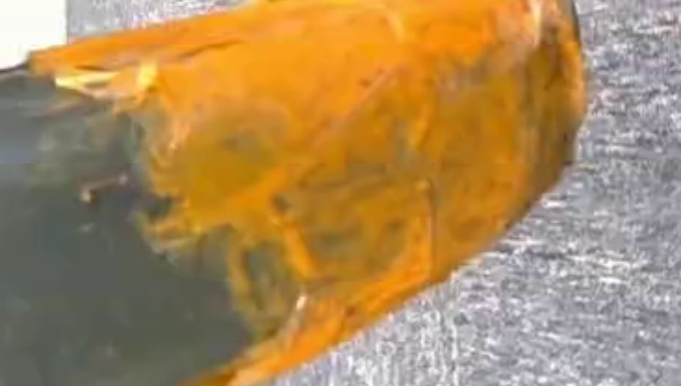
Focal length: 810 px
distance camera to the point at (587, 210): 62 cm
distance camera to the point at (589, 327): 63 cm
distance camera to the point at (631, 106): 58 cm
